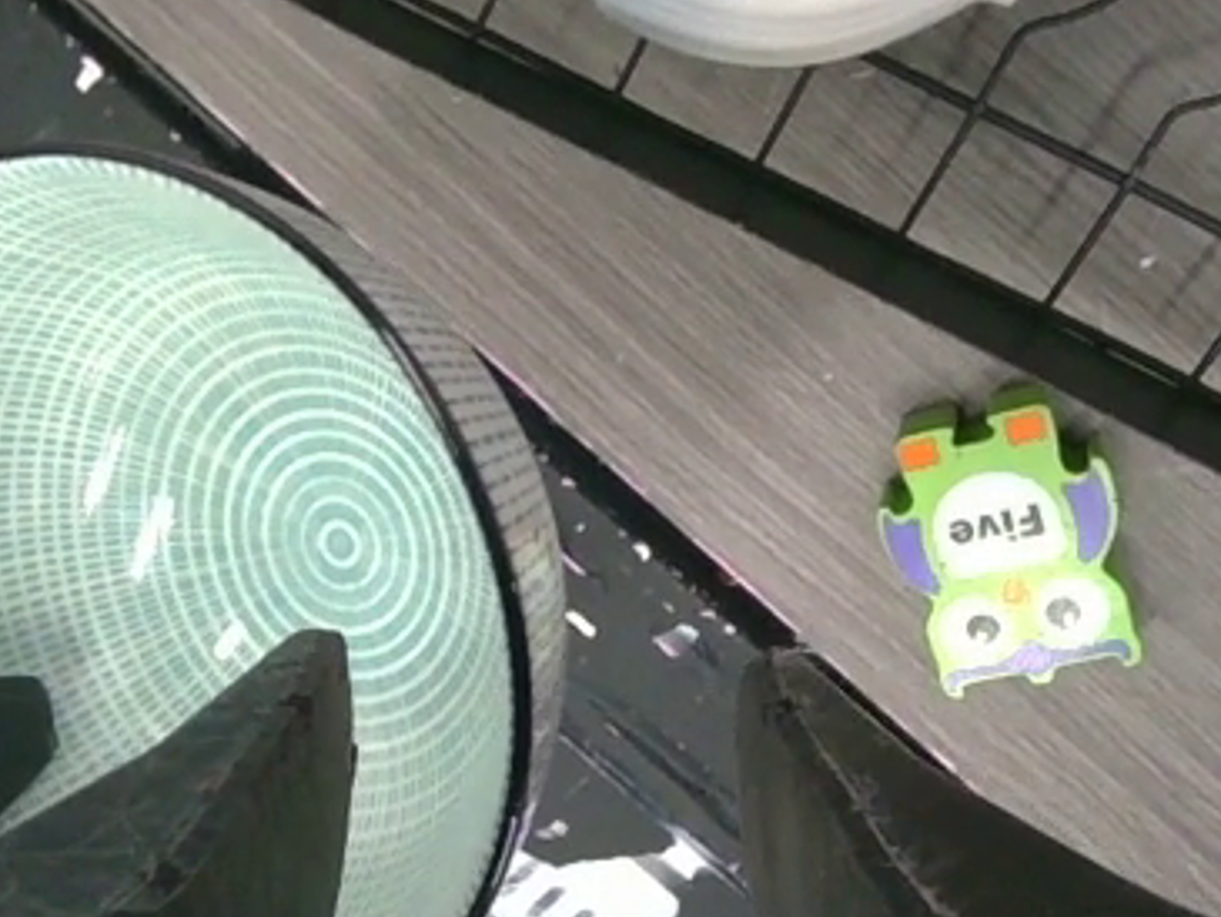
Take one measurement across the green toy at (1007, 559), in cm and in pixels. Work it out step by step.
Real size ≈ 6.6 cm
Edge pixels: (980, 420), (1032, 679)
Apparent size = √((1032 − 980)² + (679 − 420)²) = 264 px
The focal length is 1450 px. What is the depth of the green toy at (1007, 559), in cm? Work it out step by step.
Distance = focal length × real size / apparent size = 1450 × 6.6 / 264 = 36.2 cm
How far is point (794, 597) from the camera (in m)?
0.382
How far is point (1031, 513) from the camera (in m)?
0.338
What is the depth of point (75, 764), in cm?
20.5
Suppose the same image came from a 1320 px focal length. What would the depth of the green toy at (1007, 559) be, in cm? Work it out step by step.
Distance = focal length × real size / apparent size = 1320 × 6.6 / 264 = 33.0 cm
